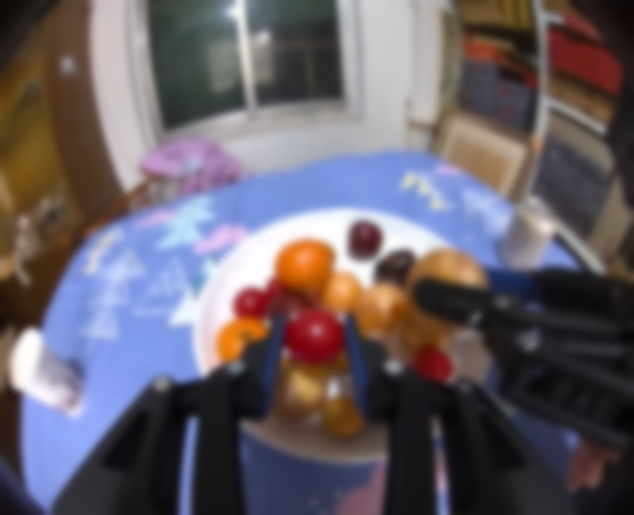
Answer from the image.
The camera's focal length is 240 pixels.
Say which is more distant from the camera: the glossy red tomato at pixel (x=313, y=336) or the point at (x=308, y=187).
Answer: The point at (x=308, y=187).
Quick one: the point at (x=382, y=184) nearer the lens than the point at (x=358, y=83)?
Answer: Yes.
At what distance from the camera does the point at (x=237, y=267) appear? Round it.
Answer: 24 cm.
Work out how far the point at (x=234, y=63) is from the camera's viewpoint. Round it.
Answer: 90 cm.
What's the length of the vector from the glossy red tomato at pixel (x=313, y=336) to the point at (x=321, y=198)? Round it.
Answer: 30 cm.
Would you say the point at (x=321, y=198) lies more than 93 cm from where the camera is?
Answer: No.
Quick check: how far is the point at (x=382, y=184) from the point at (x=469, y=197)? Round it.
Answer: 17 cm.
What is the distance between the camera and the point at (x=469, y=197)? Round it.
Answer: 37 cm.
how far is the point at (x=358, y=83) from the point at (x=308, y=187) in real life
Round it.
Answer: 109 cm.
